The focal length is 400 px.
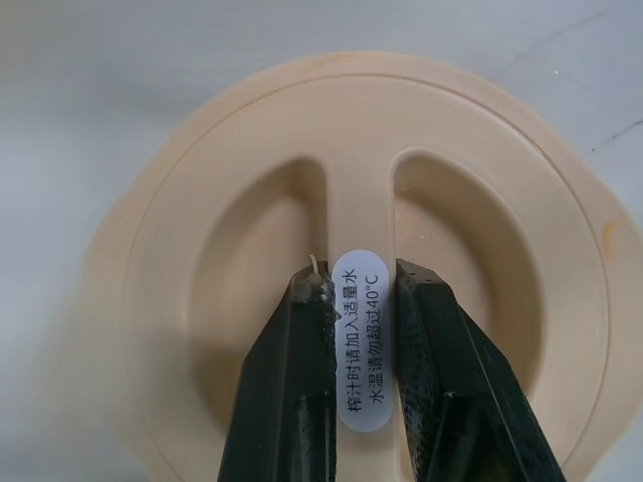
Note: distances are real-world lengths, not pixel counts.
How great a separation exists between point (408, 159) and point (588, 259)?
0.050 m

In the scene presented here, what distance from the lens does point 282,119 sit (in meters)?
0.098

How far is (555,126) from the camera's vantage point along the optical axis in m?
0.104

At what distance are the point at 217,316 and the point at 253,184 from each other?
0.117ft

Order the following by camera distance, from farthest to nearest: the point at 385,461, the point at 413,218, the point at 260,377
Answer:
the point at 413,218, the point at 385,461, the point at 260,377

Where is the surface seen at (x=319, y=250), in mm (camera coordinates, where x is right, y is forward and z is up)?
(0, 100, -2)

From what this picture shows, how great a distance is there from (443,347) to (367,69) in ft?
0.230

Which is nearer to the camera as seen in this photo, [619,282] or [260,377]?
[260,377]

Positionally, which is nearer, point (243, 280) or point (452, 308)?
point (452, 308)

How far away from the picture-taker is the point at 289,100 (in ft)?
0.323

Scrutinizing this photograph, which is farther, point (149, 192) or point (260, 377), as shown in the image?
point (149, 192)

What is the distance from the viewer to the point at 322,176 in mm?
95

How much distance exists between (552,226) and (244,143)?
78 mm

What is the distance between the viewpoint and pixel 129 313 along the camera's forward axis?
94 mm

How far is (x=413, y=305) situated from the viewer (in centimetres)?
7.8

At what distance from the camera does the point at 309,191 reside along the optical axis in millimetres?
103

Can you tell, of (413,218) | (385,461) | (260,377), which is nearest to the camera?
(260,377)

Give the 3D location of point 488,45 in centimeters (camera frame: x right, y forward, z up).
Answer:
(4.5, 10.6, 5.3)

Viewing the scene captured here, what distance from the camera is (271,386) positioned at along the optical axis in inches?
2.43

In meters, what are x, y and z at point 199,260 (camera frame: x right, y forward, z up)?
(-0.029, 0.097, -0.005)

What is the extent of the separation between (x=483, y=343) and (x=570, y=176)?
0.056 m

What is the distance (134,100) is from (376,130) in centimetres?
7.1

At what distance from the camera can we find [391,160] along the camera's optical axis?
0.311 feet
